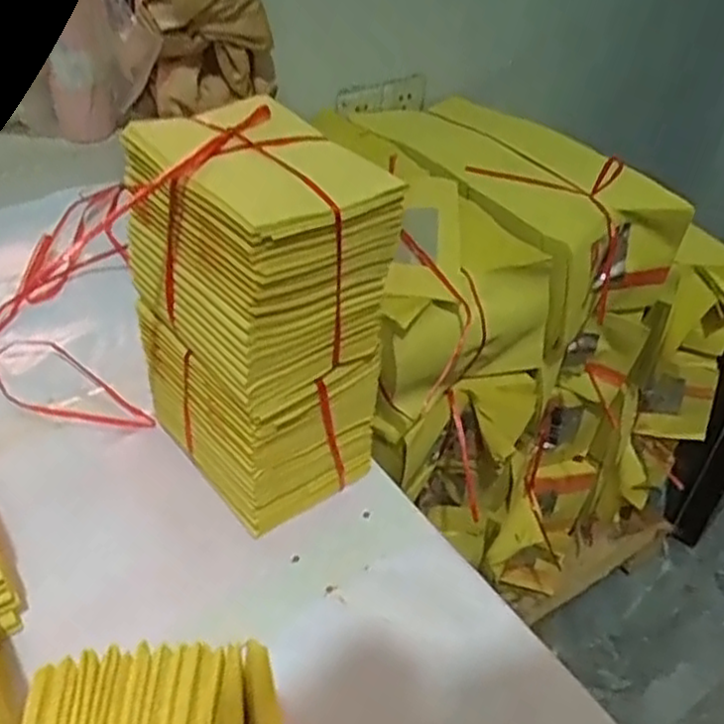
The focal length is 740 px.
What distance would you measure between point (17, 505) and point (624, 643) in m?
1.30

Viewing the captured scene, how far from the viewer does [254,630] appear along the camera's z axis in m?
0.53

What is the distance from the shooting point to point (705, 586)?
5.398 ft

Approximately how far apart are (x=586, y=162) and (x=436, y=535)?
755 mm

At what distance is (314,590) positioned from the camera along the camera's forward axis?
1.814 ft

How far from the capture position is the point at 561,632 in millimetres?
1494

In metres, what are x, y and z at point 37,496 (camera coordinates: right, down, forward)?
(-0.269, 0.111, 0.615)

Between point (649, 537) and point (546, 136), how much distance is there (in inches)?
38.37

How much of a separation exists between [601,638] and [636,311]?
0.78m

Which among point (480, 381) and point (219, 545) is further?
point (480, 381)

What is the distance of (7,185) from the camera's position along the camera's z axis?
1009mm

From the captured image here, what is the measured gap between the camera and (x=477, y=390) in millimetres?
912

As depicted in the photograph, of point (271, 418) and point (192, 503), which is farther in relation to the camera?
point (192, 503)

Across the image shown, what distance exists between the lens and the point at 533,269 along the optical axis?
845 mm

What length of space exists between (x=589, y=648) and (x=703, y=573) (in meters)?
0.37

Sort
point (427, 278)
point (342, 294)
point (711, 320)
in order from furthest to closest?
point (711, 320)
point (427, 278)
point (342, 294)

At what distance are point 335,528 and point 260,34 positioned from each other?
68.7 centimetres

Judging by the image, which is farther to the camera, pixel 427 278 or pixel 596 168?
pixel 596 168

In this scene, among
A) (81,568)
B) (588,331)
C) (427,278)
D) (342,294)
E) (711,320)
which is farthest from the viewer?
(711,320)

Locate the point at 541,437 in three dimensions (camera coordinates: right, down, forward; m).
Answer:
(0.289, 0.122, 1.200)

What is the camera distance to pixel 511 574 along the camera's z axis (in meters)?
1.45

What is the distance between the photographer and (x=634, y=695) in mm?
1435

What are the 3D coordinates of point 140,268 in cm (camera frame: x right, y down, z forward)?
(-16.3, -6.9, 54.8)
